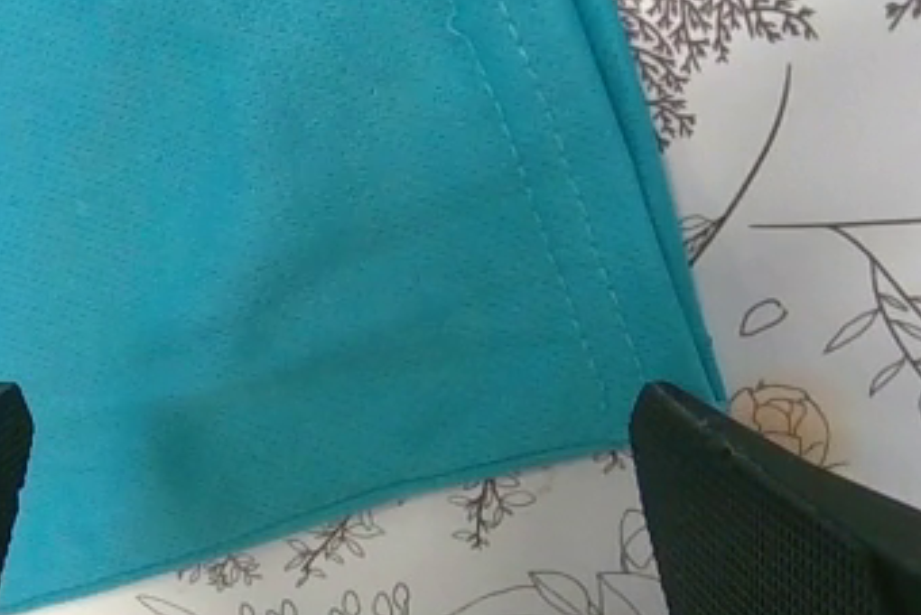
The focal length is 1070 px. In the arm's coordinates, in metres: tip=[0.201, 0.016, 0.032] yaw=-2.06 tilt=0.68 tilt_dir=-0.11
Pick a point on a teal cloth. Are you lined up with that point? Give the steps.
Teal cloth: at (79, 4)
Spot straight below the gripper: (368, 360)
Offset right in the picture ≈ -0.047 m
Offset up in the picture ≈ 0.055 m
Picture right, in the arm's axes = (cos(yaw), sin(yaw)) = (cos(-2.06), sin(-2.06)) = (-0.470, -0.883)
Picture up, in the arm's axes = (-sin(yaw), cos(yaw)) = (0.883, -0.470)
Move = offset right × picture right + offset up × picture up = -0.047 × (-0.470, -0.883) + 0.055 × (0.883, -0.470) = (0.071, 0.016) m
Goal = tip + move = (0.201, 0.016) + (0.071, 0.016) = (0.272, 0.032) m
Length of the move = √(0.071² + 0.016²) = 0.073 m
Lined up (within 0.02 m)? 0.073 ≥ 0.02, so no
